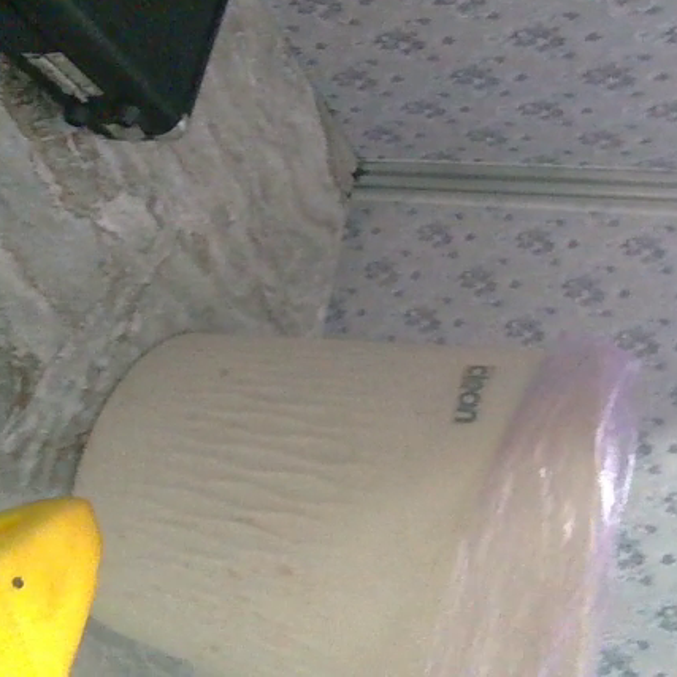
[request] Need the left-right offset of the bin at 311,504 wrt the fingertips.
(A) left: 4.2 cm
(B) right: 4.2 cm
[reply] (A)
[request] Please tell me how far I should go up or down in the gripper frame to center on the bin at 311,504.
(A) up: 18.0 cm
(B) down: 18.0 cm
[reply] (B)
